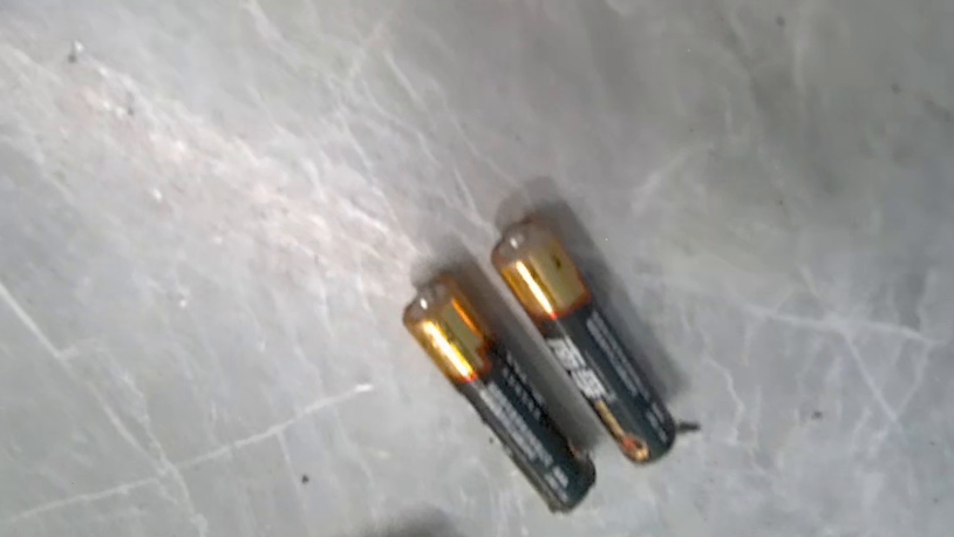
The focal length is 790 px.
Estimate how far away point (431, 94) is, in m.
0.12
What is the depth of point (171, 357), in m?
0.13
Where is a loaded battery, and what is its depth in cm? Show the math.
Location: (443, 318)
Edge pixels: (421, 290), (579, 501)
Span in the image = √((579 - 421)² + (501 - 290)²) = 264 px
Physical span ≈ 4.4 cm
Distance = focal length · physical span / span in the image = 790 · 4.4 / 264 = 13.2 cm
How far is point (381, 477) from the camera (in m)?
0.14
